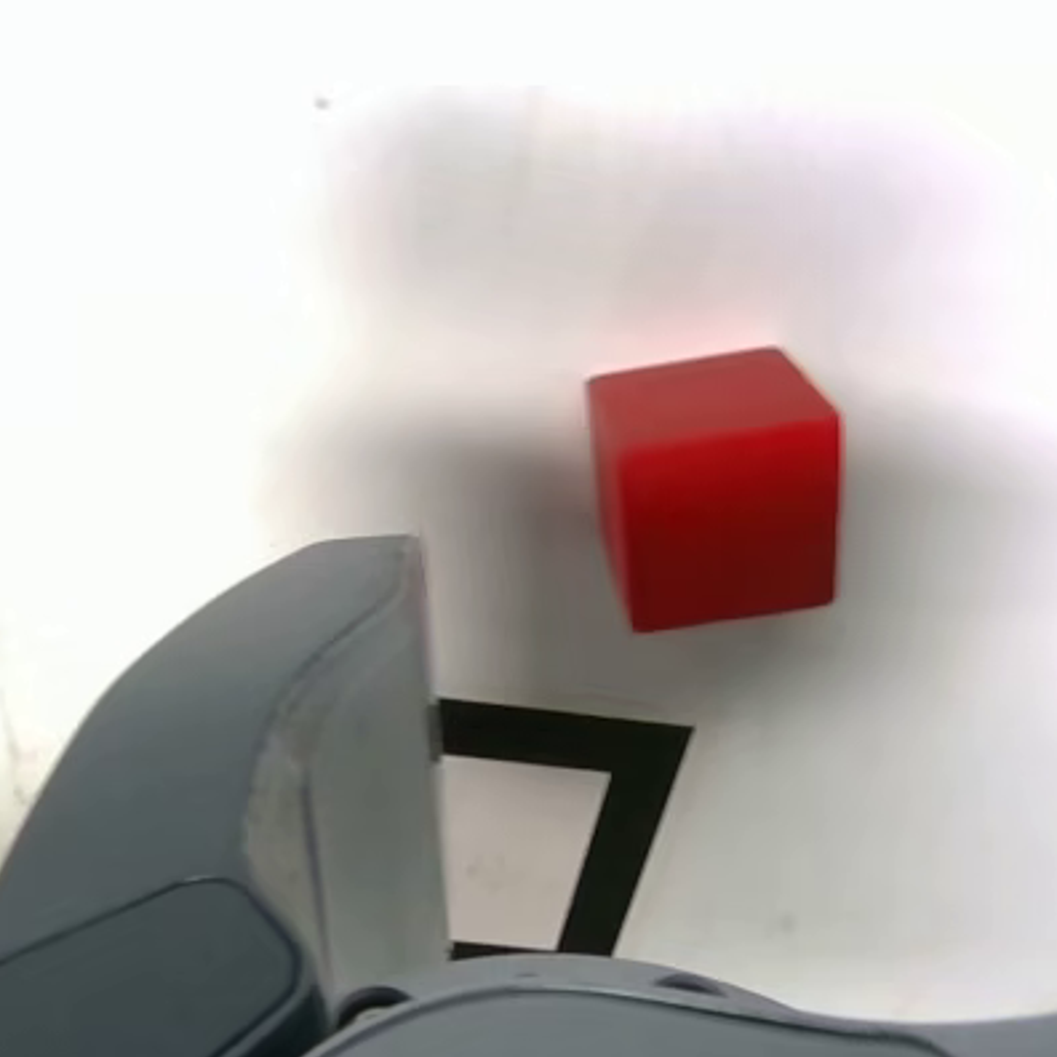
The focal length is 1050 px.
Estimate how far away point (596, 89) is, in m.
0.190
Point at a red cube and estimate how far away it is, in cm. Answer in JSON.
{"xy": [719, 447], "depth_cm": 18.7}
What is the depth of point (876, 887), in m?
0.300
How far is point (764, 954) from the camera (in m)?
0.315
